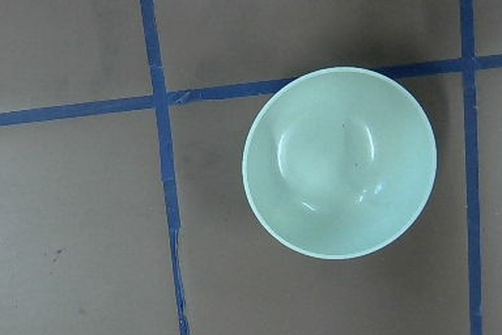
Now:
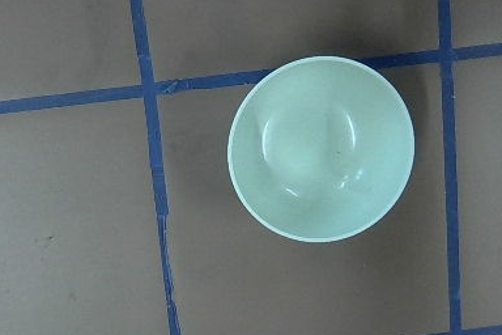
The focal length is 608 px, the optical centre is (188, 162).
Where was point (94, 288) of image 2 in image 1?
[104, 303]
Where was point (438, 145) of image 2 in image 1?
[460, 157]
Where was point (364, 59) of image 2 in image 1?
[383, 69]
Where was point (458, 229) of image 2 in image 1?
[479, 243]
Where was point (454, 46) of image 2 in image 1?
[476, 55]
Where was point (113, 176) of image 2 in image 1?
[123, 188]
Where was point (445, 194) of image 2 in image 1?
[466, 207]
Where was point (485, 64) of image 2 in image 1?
out of view
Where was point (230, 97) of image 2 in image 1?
[245, 108]
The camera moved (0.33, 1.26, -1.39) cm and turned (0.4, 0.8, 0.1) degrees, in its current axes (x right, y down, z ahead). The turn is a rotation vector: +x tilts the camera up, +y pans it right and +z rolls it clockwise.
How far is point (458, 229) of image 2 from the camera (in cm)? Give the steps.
Match in image 1: (479, 243)
Lens distortion: small
With the camera's turn undone = (479, 243) rotated by (-0.4, -0.8, -0.1) degrees = (469, 246)
Disparity in y = 246 - 229 = 17 px
Pixels from centre = 246 - 162 = 84 px
Depth = (focal length · move down - pixels from centre · move ahead) / disparity = (608 · 1.26 - 84 · (-1.39)) / 17 = (766.08 - (-116.76)) / 17 = 882.84 / 17 = 51.9 cm
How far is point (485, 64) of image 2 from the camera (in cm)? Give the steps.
Match in image 1: out of view, so can't triangulate
Depth by eye ≈ 48.8 cm
